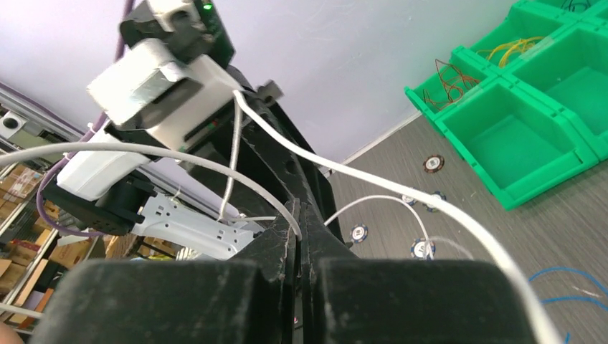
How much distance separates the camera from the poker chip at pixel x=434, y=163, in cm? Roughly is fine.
About 58cm from the camera.

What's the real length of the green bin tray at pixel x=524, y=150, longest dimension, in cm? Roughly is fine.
18cm.

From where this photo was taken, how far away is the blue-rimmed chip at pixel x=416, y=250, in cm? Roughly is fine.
That's 51cm.

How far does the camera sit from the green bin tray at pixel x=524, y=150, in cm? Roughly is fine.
Roughly 48cm from the viewpoint.

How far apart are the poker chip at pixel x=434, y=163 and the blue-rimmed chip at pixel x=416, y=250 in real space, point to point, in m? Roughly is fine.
Straight line: 0.17m.

